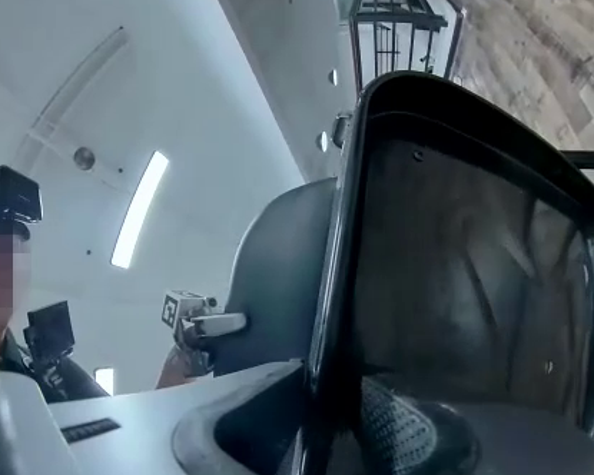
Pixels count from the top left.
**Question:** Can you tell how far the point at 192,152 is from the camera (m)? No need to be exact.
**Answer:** Its depth is about 3.19 meters.

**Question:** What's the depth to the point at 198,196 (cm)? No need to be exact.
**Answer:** That's 346 centimeters.

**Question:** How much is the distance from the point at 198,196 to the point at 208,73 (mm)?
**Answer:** It comes to 1842 millimeters.

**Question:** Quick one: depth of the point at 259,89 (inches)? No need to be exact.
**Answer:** I'd estimate 94 inches.

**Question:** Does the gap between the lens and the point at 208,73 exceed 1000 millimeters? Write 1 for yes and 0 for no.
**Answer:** 1

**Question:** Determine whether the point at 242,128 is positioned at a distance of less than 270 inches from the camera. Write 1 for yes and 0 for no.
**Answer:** 1

